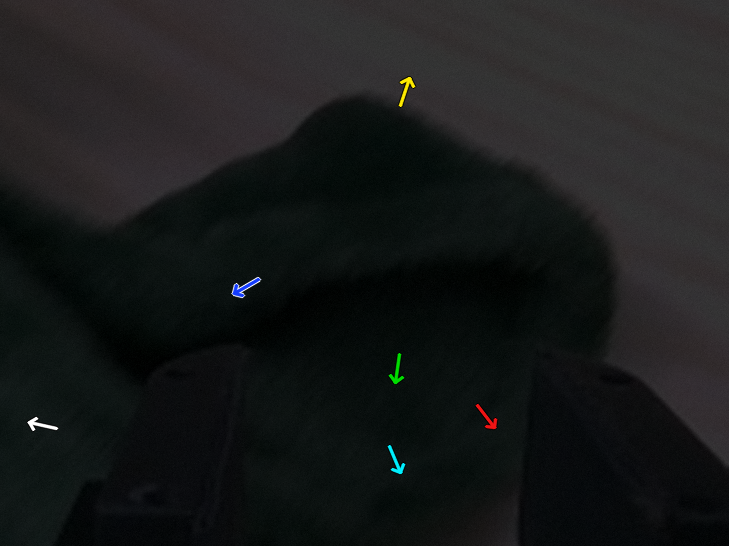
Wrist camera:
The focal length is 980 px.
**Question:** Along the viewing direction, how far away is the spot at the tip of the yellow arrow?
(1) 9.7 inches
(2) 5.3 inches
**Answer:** 1

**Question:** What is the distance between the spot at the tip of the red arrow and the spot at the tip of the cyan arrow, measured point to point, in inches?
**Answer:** 0.7 inches

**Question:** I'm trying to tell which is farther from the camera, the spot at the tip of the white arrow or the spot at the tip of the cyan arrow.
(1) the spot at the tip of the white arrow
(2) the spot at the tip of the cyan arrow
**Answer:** 2

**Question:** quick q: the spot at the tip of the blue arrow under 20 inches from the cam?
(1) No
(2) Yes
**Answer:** 2

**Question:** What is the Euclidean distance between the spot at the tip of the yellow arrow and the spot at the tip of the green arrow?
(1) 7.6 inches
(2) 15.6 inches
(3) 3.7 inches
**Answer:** 3

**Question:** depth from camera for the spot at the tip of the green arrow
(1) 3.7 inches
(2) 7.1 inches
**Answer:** 2

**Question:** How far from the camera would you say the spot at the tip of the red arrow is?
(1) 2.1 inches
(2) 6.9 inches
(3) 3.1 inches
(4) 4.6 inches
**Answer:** 2

